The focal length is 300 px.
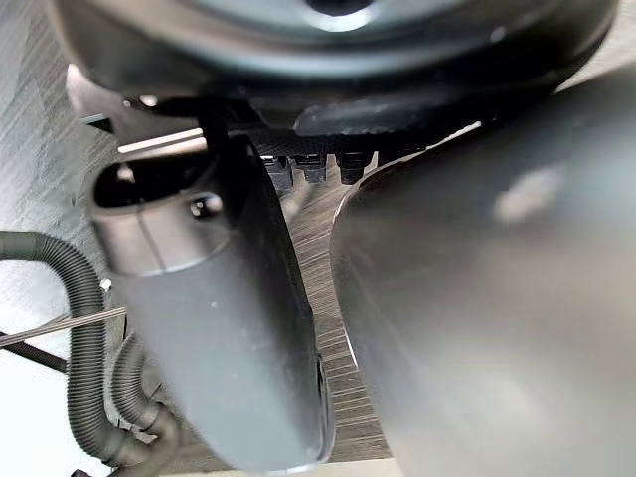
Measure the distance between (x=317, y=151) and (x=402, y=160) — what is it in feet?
0.084

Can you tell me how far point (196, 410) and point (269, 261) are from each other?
0.034 metres

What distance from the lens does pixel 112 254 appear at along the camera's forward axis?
1.86 inches

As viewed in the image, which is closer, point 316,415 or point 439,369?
point 439,369

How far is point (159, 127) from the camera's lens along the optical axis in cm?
5.4

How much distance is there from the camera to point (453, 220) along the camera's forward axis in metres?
0.061

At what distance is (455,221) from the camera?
0.200ft

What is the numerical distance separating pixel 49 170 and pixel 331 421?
4.386ft

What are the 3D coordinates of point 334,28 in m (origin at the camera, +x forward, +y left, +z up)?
(0.042, -0.001, 0.030)

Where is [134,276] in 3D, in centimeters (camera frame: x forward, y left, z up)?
(4.9, 3.1, -0.5)

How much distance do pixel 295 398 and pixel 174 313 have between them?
0.034 metres

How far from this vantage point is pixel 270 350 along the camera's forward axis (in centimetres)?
6.2

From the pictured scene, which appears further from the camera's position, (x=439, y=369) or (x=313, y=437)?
(x=313, y=437)

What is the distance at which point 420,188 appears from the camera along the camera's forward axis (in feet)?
0.217

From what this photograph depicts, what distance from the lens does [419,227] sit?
6.5 cm

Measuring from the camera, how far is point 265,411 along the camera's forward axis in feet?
0.212

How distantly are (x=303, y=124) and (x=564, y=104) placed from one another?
0.051 metres

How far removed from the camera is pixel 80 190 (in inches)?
37.87

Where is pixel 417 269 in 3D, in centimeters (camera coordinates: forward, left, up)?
(6.4, -2.0, -0.6)

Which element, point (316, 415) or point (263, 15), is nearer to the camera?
point (263, 15)

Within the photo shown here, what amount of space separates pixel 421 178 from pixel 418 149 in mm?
20
